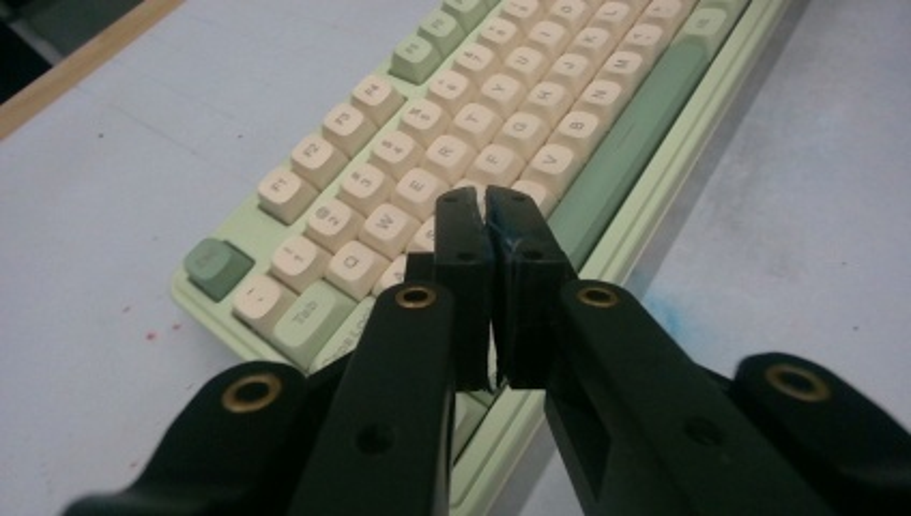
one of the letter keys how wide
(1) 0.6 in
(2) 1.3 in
(1) 0.6 in
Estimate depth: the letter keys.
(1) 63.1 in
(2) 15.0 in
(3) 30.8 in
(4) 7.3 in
(4) 7.3 in
